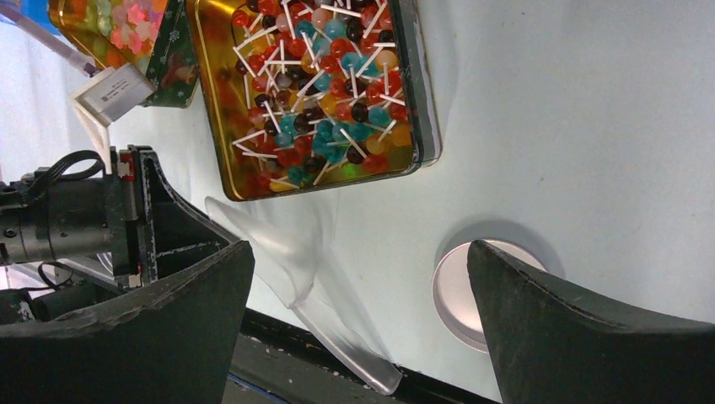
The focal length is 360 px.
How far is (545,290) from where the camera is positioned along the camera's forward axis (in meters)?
0.089

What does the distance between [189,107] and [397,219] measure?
25.5 cm

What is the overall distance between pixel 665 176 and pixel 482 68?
126mm

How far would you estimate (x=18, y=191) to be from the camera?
227mm

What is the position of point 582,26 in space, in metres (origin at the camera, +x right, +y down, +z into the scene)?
(0.132, -0.105, 0.214)

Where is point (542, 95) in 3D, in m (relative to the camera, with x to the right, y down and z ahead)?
(0.116, -0.068, 0.229)

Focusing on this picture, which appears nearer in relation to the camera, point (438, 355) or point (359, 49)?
point (359, 49)

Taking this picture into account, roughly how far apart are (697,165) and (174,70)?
15.71 inches

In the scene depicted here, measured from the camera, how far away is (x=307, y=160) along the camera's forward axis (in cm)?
30.3

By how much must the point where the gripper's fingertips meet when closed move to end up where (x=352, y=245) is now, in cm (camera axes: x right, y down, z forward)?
(-0.6, 1.9, 16.4)

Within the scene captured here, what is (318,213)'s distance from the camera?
0.326 m

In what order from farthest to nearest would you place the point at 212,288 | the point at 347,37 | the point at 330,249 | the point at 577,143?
the point at 330,249
the point at 347,37
the point at 577,143
the point at 212,288

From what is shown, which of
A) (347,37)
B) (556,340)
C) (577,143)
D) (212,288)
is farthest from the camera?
(347,37)

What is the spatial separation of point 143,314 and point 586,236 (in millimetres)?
245

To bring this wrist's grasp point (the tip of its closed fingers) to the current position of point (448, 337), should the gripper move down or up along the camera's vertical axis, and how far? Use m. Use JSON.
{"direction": "down", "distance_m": 0.089}

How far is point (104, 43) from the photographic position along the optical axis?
388mm

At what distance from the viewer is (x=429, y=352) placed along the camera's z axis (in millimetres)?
297

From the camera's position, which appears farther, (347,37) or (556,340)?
(347,37)

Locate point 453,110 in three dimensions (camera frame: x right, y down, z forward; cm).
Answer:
(6.5, -6.5, 25.6)

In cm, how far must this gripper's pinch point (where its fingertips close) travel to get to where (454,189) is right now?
13.8

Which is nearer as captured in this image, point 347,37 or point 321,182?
point 347,37

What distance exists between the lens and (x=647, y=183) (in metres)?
0.212

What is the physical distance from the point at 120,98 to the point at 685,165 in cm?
35.2

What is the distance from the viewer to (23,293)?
45.9 cm

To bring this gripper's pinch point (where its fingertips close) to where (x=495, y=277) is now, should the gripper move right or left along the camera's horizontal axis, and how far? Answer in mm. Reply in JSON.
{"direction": "right", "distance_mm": 45}

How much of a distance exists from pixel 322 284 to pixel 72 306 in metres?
0.391

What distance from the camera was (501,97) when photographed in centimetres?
24.1
